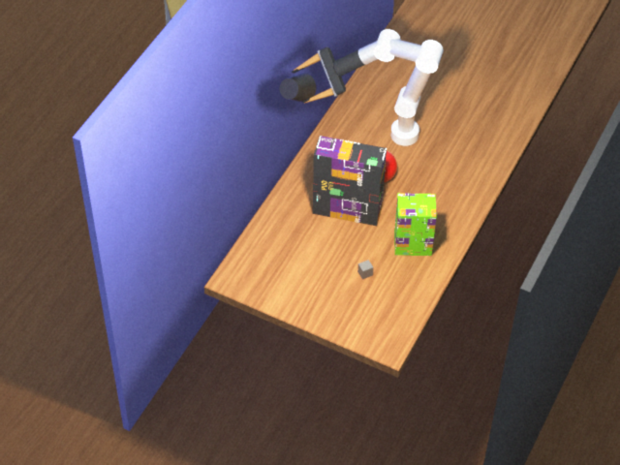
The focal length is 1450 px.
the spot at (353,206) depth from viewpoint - 3.45m
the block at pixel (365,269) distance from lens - 3.36m
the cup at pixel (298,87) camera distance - 3.60m
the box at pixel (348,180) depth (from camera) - 3.38m
